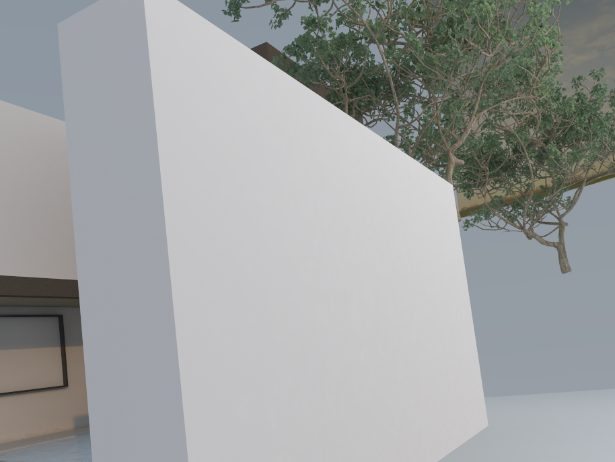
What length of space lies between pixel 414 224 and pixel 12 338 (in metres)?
7.77

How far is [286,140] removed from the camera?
311 centimetres

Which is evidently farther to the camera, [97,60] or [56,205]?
[56,205]

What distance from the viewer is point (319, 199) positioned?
331cm

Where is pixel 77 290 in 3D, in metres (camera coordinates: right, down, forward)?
(-3.37, 0.87, 8.63)

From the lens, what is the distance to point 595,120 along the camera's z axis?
39.7 feet

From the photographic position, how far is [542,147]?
14404 mm

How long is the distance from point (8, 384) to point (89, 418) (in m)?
8.35

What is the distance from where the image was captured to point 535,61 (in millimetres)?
9070

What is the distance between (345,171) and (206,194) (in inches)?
56.9

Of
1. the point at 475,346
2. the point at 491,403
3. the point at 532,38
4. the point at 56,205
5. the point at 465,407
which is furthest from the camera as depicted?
the point at 491,403

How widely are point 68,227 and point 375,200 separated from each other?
28.5 ft

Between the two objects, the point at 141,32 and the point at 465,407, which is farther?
the point at 465,407

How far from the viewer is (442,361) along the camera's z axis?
4.65 meters

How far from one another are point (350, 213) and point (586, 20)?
17.8 meters

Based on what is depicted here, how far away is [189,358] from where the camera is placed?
2114 millimetres

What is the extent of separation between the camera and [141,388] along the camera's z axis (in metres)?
2.13

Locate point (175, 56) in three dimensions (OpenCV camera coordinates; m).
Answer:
(-0.52, -0.69, 2.44)

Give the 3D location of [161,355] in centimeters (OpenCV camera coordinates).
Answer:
(-52, 45, 210)

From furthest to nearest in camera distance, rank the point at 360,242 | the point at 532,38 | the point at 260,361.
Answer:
the point at 532,38 → the point at 360,242 → the point at 260,361

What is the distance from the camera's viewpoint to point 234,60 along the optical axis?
9.27 feet

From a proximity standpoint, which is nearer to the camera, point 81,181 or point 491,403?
point 81,181

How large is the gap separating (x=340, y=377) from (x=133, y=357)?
1280 mm
